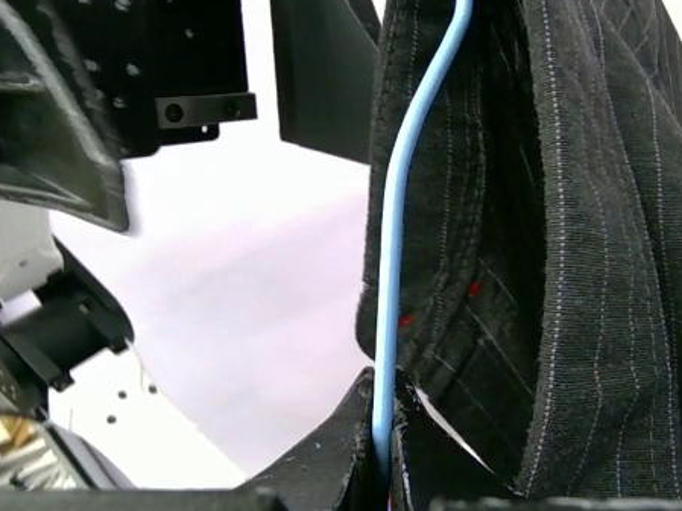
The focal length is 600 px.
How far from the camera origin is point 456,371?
0.466 ft

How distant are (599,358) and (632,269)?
0.061 ft

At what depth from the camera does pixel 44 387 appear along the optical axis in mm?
438

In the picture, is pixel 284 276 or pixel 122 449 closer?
pixel 122 449

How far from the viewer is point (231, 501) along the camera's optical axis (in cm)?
3.4

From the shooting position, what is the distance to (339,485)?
78mm

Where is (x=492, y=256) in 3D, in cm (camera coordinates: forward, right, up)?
(14.3, 3.7, 0.0)

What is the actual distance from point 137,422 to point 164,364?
0.920 feet

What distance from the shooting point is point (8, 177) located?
143 mm

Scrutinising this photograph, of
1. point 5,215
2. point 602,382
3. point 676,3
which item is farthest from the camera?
point 676,3

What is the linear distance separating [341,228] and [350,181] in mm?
54

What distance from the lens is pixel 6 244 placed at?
1.339 feet

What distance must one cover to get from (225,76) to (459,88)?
0.338 ft

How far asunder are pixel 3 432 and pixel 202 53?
1425 mm

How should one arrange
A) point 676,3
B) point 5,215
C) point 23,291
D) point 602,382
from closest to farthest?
point 602,382 < point 5,215 < point 23,291 < point 676,3

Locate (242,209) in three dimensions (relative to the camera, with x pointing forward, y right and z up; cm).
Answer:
(67.4, -10.7, 5.0)

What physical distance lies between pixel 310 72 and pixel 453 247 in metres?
0.08

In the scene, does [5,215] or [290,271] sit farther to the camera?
[290,271]

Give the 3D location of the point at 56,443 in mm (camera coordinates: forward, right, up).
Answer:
(689, -322, -214)

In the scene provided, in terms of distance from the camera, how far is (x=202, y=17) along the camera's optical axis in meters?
0.20

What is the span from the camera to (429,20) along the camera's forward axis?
131 millimetres

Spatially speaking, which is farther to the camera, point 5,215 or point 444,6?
point 5,215

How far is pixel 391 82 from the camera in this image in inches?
5.34
